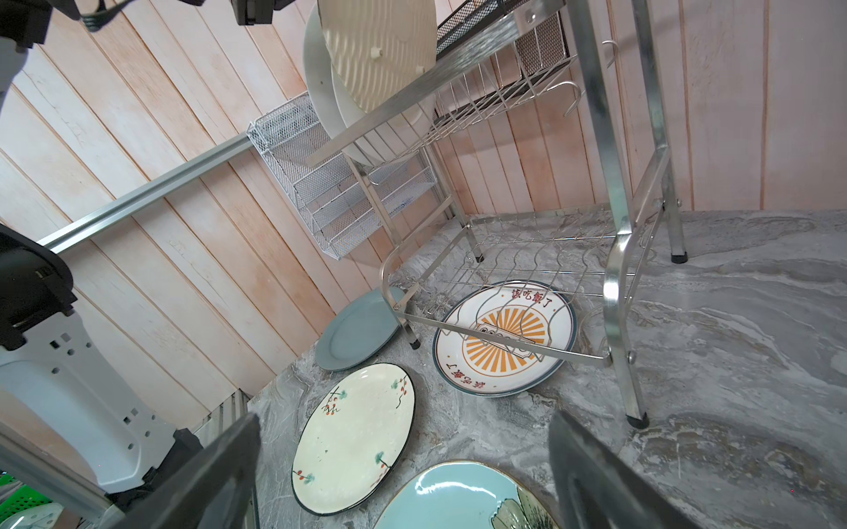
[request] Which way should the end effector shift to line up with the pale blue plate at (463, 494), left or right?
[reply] right
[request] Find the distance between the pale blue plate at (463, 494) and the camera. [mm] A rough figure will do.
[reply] 295mm
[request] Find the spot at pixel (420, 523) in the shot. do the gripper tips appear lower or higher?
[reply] higher
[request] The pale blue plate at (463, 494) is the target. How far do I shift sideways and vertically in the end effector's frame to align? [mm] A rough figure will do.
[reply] 56mm right; 239mm down
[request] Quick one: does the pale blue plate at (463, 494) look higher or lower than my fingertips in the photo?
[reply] lower
